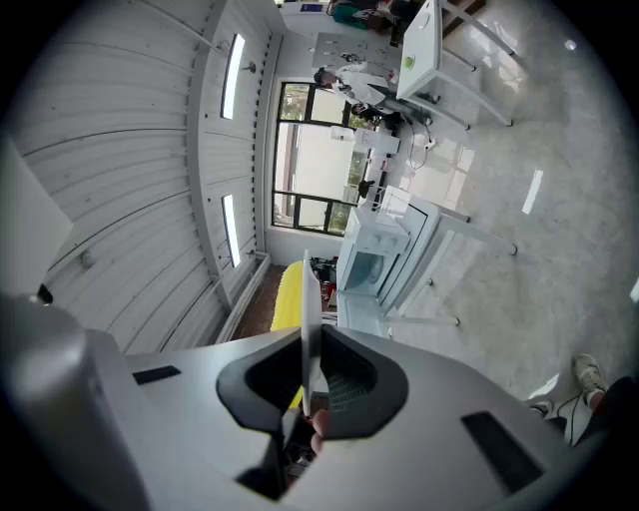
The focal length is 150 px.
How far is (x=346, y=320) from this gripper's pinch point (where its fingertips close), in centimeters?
68.3

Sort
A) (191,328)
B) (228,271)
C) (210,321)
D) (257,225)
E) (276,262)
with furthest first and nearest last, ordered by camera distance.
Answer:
1. (276,262)
2. (257,225)
3. (228,271)
4. (210,321)
5. (191,328)

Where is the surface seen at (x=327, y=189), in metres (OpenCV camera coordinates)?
(0.210, -1.632, 3.588)

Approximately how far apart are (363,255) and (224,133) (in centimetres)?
270.0

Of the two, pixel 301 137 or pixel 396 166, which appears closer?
pixel 396 166

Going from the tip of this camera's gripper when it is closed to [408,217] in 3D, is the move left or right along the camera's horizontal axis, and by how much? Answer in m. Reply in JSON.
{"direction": "right", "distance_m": 0.455}

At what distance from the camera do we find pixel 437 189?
139.9cm

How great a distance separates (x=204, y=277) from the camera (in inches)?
82.42

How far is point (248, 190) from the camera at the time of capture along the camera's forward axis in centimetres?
303.4

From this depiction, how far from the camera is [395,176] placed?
8.101ft

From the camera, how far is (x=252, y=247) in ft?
12.68

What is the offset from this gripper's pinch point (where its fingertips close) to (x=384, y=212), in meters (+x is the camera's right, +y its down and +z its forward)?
(0.458, -0.345, 0.866)

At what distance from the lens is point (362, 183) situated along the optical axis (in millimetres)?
2879

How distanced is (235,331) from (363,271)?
291.6 cm

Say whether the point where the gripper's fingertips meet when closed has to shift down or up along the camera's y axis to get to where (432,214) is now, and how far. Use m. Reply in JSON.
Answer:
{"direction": "up", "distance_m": 0.214}

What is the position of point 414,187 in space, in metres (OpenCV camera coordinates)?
(1.387, -0.979, 1.874)

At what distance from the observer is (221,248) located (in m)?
2.47

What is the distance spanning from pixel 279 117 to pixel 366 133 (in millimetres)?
2049

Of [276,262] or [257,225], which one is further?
[276,262]

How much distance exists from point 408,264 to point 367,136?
2.84 m

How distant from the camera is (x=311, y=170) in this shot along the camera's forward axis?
3.37 m

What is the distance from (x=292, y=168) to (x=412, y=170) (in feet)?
8.82

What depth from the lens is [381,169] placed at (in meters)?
2.67

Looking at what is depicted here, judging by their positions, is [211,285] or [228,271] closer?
[211,285]

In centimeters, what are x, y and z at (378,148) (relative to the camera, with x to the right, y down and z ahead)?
(113.3, -203.0, 242.1)

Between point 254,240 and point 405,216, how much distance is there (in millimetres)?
3900

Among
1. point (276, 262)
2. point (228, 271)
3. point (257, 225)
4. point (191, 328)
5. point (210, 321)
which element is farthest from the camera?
point (276, 262)
